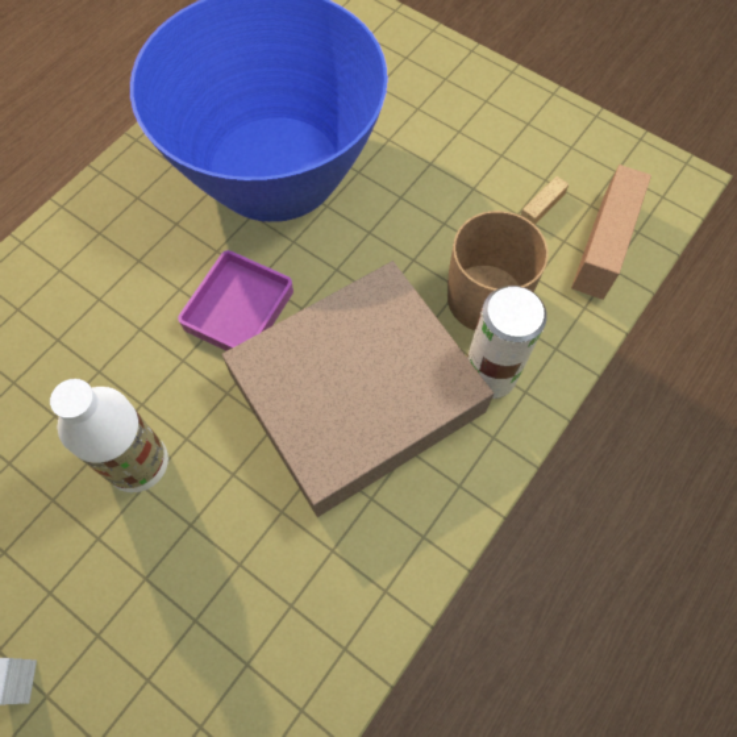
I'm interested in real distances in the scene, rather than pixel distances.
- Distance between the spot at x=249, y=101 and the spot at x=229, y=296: 244 millimetres
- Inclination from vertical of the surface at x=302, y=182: 15 deg
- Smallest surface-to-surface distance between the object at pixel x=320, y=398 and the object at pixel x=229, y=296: 5 millimetres
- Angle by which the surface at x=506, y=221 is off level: 90 deg
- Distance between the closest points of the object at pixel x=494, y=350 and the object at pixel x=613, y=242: 109 millimetres
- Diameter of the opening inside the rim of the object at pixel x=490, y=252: 84 millimetres
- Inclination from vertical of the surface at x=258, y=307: 90 deg
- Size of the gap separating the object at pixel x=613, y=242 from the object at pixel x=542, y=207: 40 millimetres
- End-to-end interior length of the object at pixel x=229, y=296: 88 millimetres
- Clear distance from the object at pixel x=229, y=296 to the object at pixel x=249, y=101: 42 millimetres
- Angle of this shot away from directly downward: 24 deg
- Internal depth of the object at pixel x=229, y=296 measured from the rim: 16 millimetres
